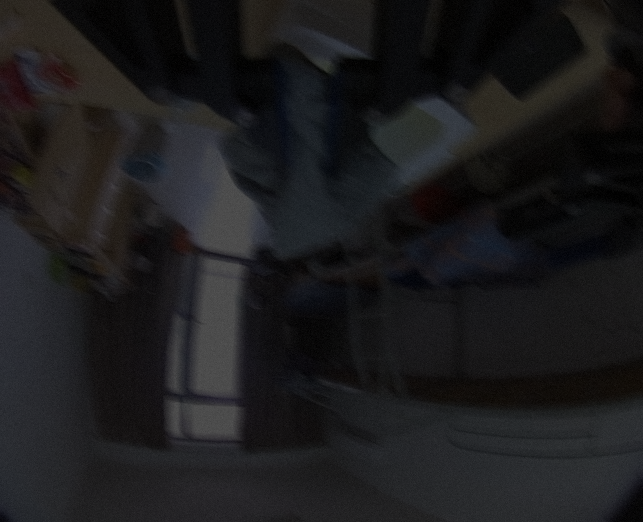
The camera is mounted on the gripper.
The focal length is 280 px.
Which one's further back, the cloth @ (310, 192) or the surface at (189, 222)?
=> surface at (189, 222)
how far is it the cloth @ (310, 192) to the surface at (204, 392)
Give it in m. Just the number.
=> 3.8
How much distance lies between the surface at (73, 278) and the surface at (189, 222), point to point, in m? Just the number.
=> 1.4
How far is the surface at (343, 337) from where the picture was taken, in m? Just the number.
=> 3.9
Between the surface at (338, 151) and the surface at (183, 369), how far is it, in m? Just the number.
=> 3.7
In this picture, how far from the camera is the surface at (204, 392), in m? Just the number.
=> 3.1
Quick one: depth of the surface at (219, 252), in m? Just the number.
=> 3.5
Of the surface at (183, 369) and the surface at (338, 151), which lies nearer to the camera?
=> surface at (338, 151)
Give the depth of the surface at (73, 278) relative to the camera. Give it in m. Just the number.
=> 1.8
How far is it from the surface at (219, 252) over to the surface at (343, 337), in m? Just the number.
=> 2.1
